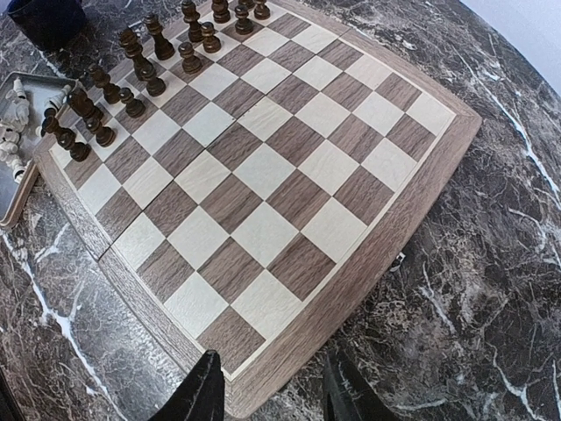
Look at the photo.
Query: I'd like to know the distance between pixel (166, 388) and the board at (263, 202). Report lengths in cm. No need to be exact.
Result: 15
Query: Distance of the board at (263, 202) from the lens, in cm? No need to be exact.
Result: 19
Query: So how far away from us is pixel (73, 151) in this picture, in cm? No need to be exact.
Result: 20
